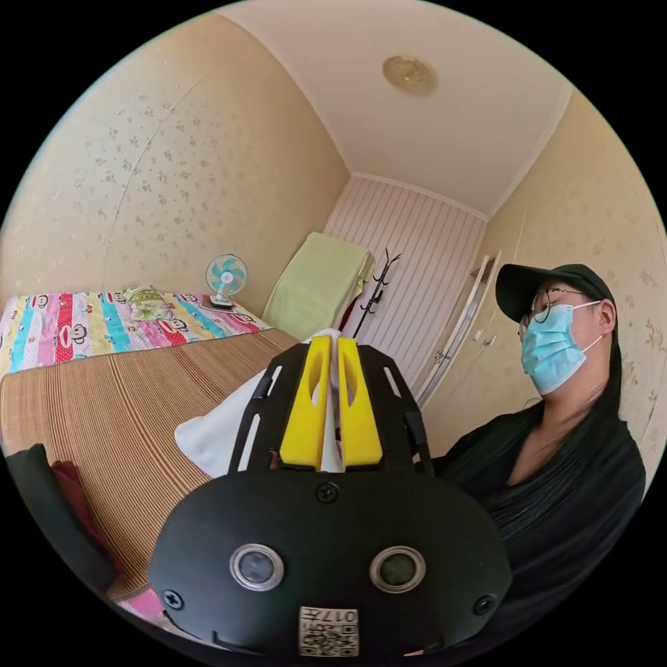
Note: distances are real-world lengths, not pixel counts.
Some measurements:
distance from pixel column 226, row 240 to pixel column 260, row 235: 54 cm
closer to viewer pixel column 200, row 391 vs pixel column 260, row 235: pixel column 200, row 391
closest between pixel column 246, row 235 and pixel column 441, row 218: pixel column 246, row 235
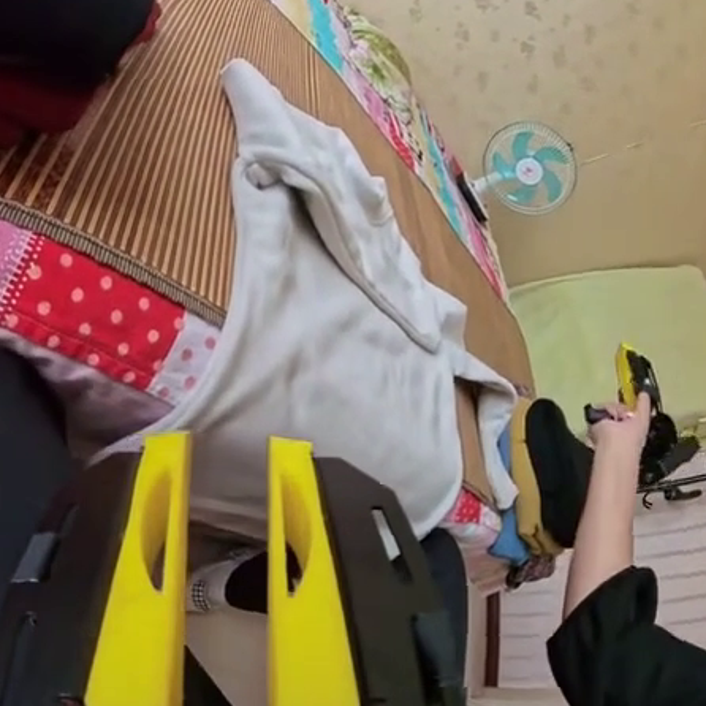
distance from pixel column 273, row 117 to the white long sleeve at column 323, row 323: 30 cm
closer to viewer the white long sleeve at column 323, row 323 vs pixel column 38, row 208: pixel column 38, row 208
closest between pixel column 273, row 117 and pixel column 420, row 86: pixel column 273, row 117
